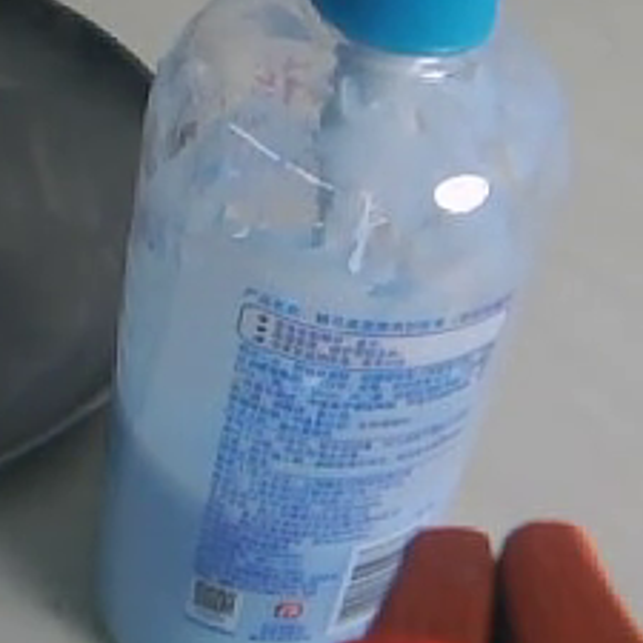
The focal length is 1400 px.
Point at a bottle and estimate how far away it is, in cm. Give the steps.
Position in the image: (352, 155)
Edges: (151, 89), (542, 227)
Apparent span = √((542 − 151)² + (227 − 89)²) = 415 px
Real span ≈ 8.0 cm
Depth = focal length × real span ÷ apparent span = 1400 × 8.0 ÷ 415 = 27.0 cm
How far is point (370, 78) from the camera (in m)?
0.254
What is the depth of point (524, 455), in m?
0.444
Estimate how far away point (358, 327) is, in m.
0.262
